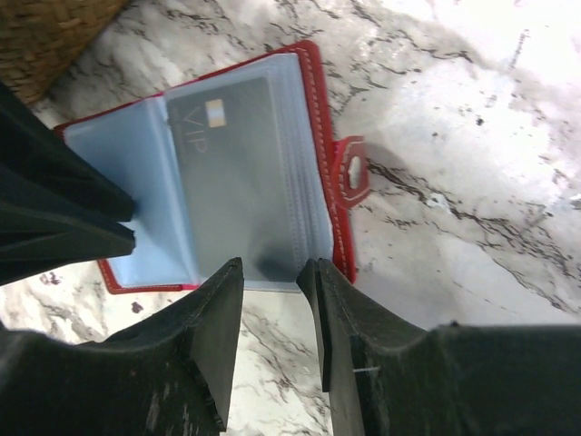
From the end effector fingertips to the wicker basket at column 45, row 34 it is 14.9 centimetres.
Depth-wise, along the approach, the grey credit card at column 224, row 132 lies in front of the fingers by 5.0 centimetres.
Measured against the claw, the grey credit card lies left.
